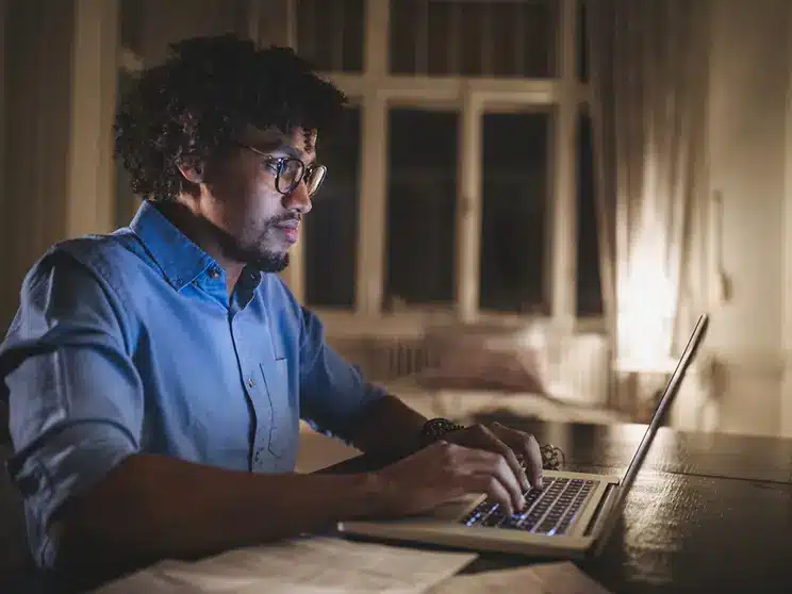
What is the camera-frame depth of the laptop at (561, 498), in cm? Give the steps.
Edge pixels: (337, 531), (710, 316)
Physical span parallel to the image plane ≈ 46.3 cm
Span in pixels = √((710 - 337)² + (531 - 316)²) = 431 px
Focal length ≈ 830 px
Distance = focal length · physical span / span in pixels = 830 · 46.3 / 431 = 89.2 cm
